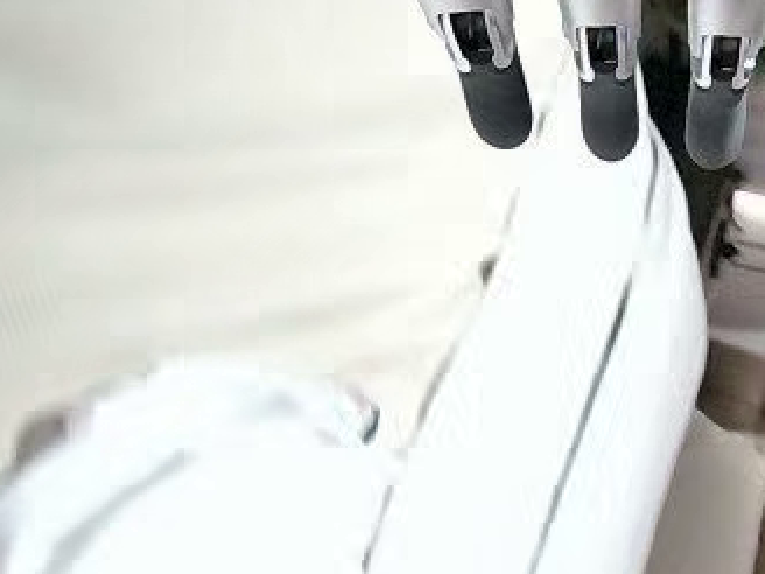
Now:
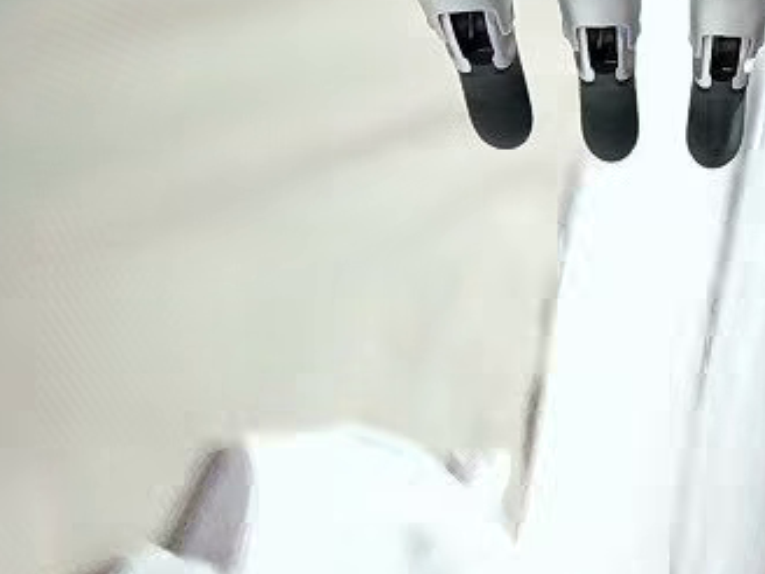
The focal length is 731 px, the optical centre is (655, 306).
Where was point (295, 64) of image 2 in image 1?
[233, 245]
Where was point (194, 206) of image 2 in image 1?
[104, 353]
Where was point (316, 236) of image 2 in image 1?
[207, 394]
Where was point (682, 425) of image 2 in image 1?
out of view
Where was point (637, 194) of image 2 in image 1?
[510, 391]
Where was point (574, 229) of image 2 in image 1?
[445, 416]
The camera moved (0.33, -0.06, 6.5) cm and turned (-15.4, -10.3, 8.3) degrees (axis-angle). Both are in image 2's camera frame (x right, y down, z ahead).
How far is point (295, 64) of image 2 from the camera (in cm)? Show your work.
Match in image 1: (233, 245)
Lens distortion: small
Without the rotation = (233, 245) rotated by (15.4, 10.3, -8.3) degrees = (360, 104)
Shift in x = 360 - 295 = 65 px
Pixels from centre = 360 - 655 = -295 px
Depth = (focal length * move right - pixels from centre * move ahead) / shift = (731 * 0.33 - (-295) * 6.5) / 65 = (241.23 - (-1917.5)) / 65 = 2158.73 / 65 = 33.2 cm
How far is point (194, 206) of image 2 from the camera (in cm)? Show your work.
Match in image 1: (104, 353)
Lens distortion: small
Without the rotation = (104, 353) rotated by (15.4, 10.3, -8.3) degrees = (282, 223)
Shift in x = 282 - 194 = 88 px
Pixels from centre = 282 - 655 = -373 px
Depth = (focal length * move right - pixels from centre * move ahead) / shift = (731 * 0.33 - (-373) * 6.5) / 88 = (241.23 - (-2424.5)) / 88 = 2665.73 / 88 = 30.3 cm
